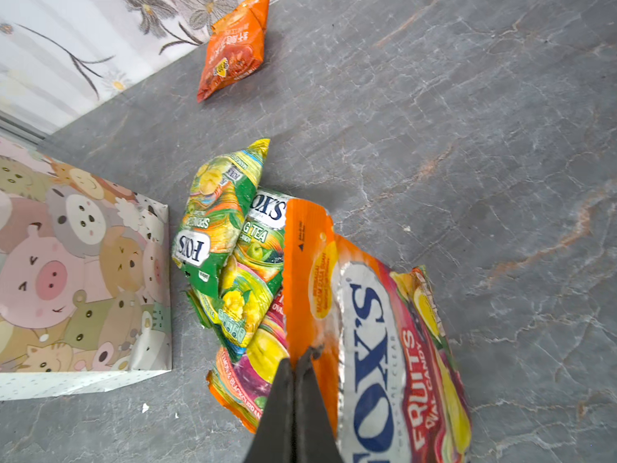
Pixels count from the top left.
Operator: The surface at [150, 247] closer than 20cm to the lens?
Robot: no
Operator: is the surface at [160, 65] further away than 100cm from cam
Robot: no
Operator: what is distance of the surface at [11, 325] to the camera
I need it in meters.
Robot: 0.188m
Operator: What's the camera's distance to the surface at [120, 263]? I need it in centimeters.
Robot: 27.7cm
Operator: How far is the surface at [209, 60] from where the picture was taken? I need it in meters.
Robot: 0.431m
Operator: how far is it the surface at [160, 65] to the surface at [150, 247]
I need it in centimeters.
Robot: 43.6cm
